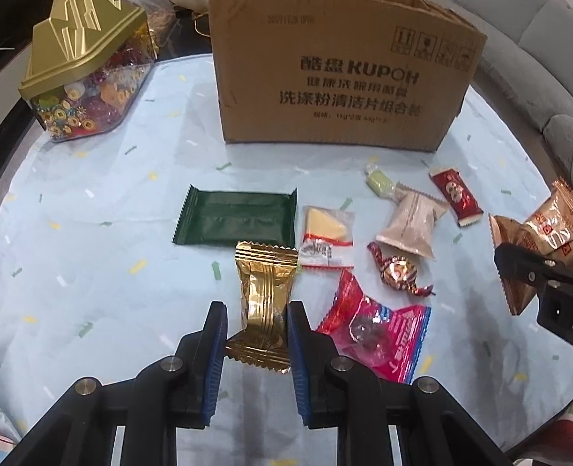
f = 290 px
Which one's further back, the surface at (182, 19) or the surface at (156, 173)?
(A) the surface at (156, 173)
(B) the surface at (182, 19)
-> (B) the surface at (182, 19)
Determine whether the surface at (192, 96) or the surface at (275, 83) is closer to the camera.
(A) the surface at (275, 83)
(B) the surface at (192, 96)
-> (A) the surface at (275, 83)
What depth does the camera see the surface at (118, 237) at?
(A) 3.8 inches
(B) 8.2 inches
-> (B) 8.2 inches
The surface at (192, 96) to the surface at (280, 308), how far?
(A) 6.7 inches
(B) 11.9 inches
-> (B) 11.9 inches
